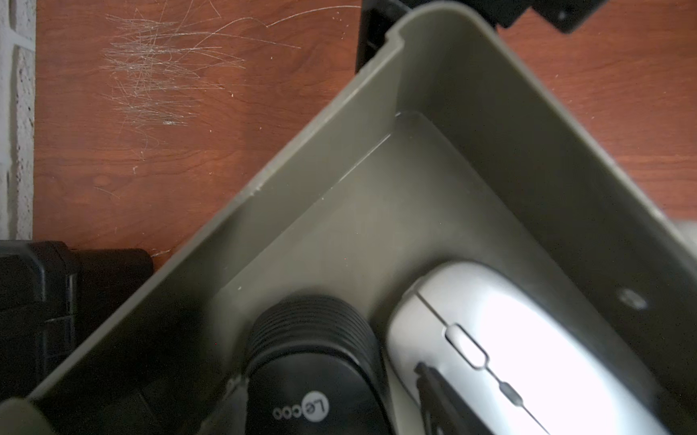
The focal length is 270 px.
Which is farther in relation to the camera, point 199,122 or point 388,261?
point 199,122

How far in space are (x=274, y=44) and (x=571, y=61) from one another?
0.906ft

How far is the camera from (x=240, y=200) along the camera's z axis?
8.9cm

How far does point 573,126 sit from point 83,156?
47.4 cm

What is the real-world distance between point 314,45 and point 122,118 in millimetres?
250

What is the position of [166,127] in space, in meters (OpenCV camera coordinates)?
(-0.214, -0.099, 0.309)

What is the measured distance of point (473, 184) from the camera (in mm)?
121

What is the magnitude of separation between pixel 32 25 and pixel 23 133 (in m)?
0.13

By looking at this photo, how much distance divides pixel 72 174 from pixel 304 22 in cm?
34.1

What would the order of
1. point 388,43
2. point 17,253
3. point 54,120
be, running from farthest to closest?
point 54,120 → point 17,253 → point 388,43

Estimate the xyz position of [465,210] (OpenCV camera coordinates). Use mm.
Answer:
(51, -3, 121)

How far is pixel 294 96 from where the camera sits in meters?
0.28

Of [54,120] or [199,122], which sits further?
[54,120]

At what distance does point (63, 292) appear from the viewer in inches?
7.74

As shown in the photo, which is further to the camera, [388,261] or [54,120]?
[54,120]

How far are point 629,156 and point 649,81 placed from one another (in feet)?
0.19

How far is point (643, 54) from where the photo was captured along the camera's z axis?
0.24 meters

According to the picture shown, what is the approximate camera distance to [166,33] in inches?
12.13

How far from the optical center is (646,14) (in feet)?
0.77

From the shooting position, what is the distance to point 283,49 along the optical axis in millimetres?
284

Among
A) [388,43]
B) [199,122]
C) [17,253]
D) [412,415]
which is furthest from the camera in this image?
[199,122]

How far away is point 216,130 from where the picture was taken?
298 millimetres

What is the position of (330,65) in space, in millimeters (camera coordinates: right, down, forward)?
(-19, -143, 276)
